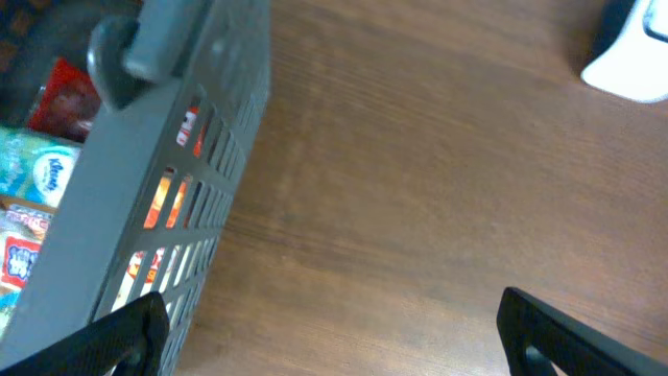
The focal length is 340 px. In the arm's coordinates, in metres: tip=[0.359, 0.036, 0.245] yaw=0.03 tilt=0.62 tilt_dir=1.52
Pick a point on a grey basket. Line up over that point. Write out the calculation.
Grey basket: at (98, 234)
Going straight down, the gripper lands at: (320, 261)
Offset right in the image ≈ -0.072 m
Offset up in the image ≈ 0.021 m
Image right, in the arm's axes = (cos(yaw), sin(yaw)) = (cos(0.03), sin(0.03)) = (1.000, 0.030)
Image up, in the arm's axes = (-sin(yaw), cos(yaw)) = (-0.030, 1.000)
Move = offset right × image right + offset up × image up = -0.072 × (1.000, 0.030) + 0.021 × (-0.030, 1.000) = (-0.073, 0.019) m
New position = tip + move = (0.359, 0.036) + (-0.073, 0.019) = (0.286, 0.055) m
Distance to move = √((-0.073)² + 0.019²) = 0.075 m
Lined up already (within 0.02 m)? 0.075 ≥ 0.02, so no
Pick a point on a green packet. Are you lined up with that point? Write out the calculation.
Green packet: at (38, 157)
Going straight down, the gripper lands at: (320, 261)
Offset right in the image ≈ -0.181 m
Offset up in the image ≈ 0.070 m
Image right, in the arm's axes = (cos(yaw), sin(yaw)) = (cos(0.03), sin(0.03)) = (1.000, 0.030)
Image up, in the arm's axes = (-sin(yaw), cos(yaw)) = (-0.030, 1.000)
Move = offset right × image right + offset up × image up = -0.181 × (1.000, 0.030) + 0.070 × (-0.030, 1.000) = (-0.183, 0.065) m
New position = tip + move = (0.359, 0.036) + (-0.183, 0.065) = (0.176, 0.101) m
Distance to move = √((-0.183)² + 0.065²) = 0.194 m
Lined up (within 0.02 m)? 0.194 ≥ 0.02, so no
